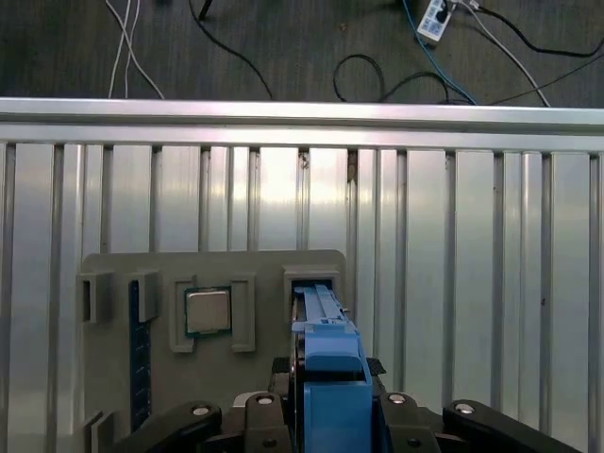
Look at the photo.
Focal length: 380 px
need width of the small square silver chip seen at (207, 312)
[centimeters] 3.2 centimeters
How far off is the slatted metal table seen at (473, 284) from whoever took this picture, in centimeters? 30.3 centimeters
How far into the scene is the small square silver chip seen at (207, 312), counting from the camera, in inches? 11.1 inches
